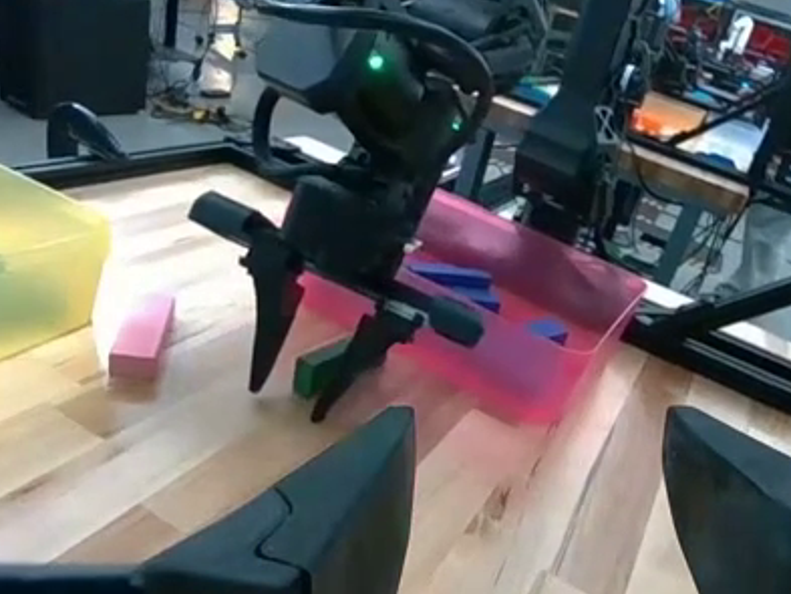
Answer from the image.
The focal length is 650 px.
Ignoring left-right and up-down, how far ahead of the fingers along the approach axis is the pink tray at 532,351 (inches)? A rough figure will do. Roughly 12 inches ahead of the tips.
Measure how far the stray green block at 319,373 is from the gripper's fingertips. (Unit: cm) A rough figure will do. Estimated at 32 centimeters.
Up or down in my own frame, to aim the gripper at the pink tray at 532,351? To aim directly at the pink tray at 532,351, the end effector must shift, in its own frame, down.
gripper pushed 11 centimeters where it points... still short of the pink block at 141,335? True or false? True.
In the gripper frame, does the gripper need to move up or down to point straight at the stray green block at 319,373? Move the gripper down.
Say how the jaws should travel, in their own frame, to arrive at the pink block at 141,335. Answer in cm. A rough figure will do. Move the gripper 22 centimeters left, 8 centimeters down and 27 centimeters forward.
